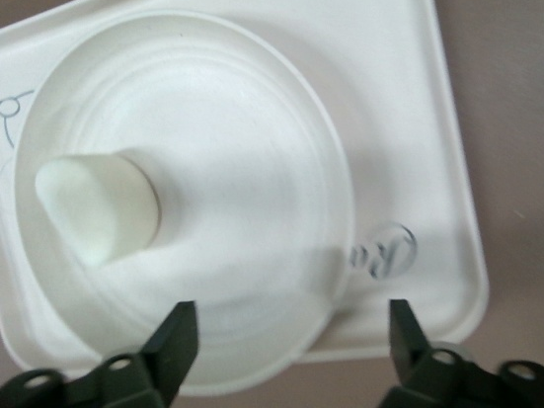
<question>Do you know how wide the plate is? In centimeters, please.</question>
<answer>20.7 cm.</answer>
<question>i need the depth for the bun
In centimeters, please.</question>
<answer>20.1 cm.</answer>
